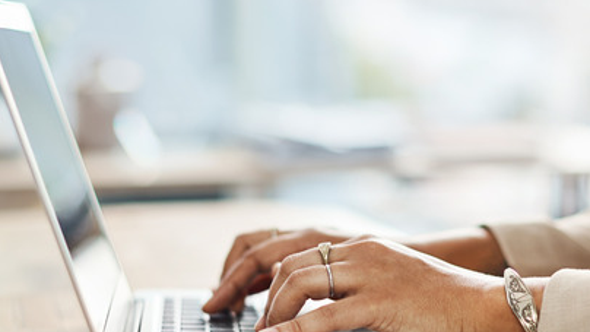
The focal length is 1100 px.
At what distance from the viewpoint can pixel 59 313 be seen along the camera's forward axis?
1.22 metres

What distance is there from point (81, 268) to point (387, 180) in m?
2.91

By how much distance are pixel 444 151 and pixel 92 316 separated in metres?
2.65

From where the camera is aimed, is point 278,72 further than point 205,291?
Yes

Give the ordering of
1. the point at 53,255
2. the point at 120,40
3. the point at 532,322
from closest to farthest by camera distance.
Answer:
the point at 532,322 < the point at 53,255 < the point at 120,40

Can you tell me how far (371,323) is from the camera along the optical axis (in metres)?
0.87

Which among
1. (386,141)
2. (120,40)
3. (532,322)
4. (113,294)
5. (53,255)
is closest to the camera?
(532,322)

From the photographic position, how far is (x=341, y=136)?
3161mm

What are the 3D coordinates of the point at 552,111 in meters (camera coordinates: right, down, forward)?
(0.94, -0.20, 3.95)

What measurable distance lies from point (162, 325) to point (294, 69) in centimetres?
293

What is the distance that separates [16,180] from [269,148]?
2.36 feet

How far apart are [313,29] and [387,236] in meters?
2.70

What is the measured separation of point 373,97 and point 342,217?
2064 millimetres

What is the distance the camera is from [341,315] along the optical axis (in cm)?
87

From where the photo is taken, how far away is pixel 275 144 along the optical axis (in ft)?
10.2

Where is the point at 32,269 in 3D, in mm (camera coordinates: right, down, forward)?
(-355, 141, 1510)

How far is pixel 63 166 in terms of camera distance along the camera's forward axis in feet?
3.62

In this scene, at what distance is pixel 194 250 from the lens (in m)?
1.64

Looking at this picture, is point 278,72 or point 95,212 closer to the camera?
point 95,212

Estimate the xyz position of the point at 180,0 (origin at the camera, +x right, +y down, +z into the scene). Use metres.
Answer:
(-0.39, -0.57, 3.78)

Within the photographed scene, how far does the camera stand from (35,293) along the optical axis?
4.40 ft

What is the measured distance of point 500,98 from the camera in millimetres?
3945
